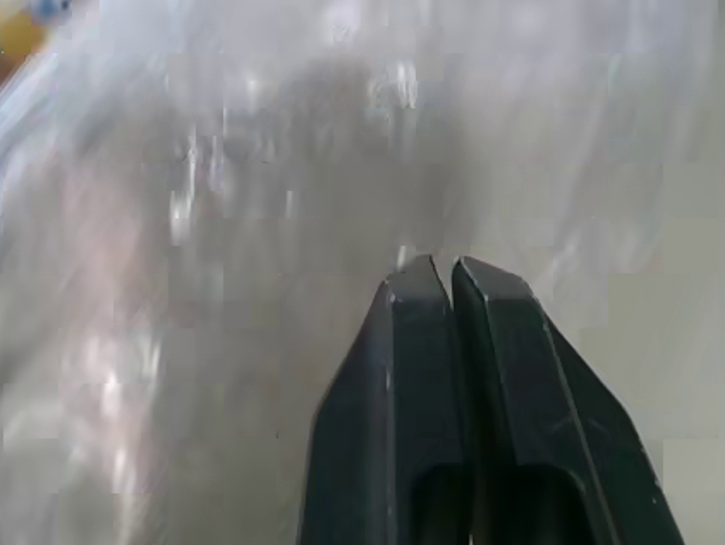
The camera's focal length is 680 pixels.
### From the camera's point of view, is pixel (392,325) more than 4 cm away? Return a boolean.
True

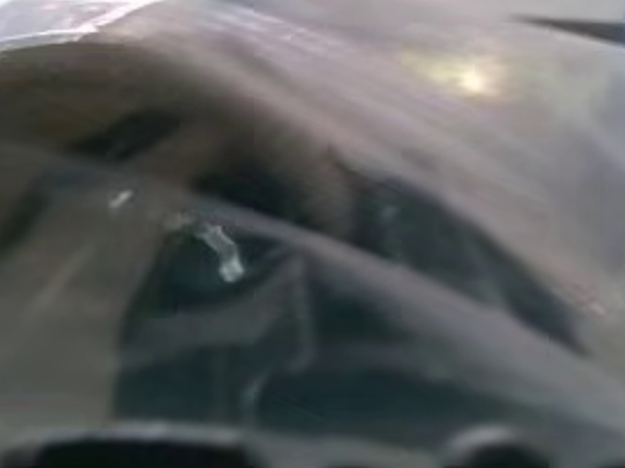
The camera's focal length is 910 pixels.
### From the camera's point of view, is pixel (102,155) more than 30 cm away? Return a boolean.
False

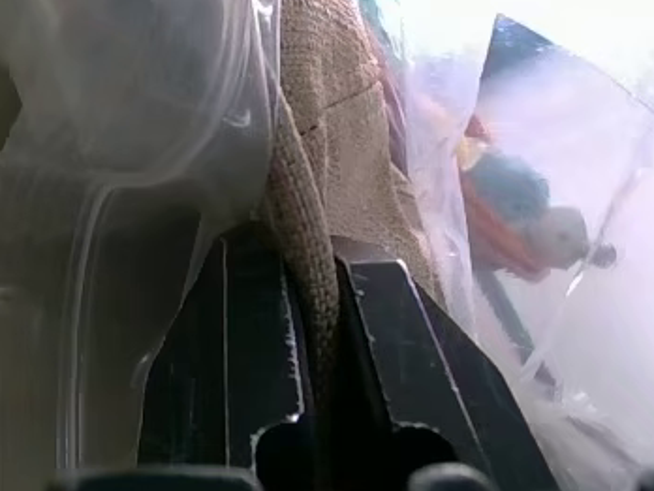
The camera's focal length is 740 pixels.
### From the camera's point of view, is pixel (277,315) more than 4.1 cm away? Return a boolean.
True

